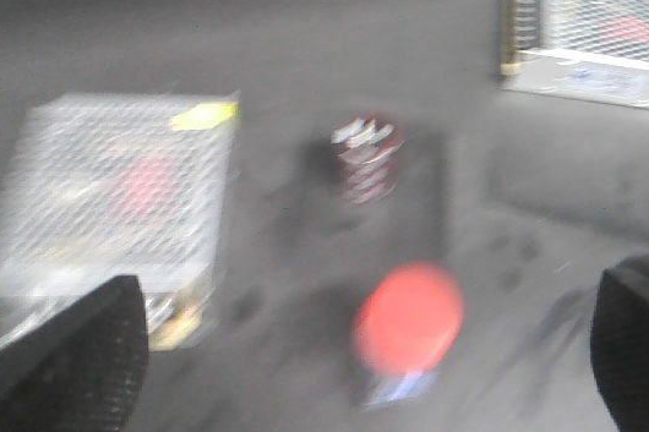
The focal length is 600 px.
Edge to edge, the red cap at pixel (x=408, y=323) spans 0.04 meters.
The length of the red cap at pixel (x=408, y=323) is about 0.07 meters.
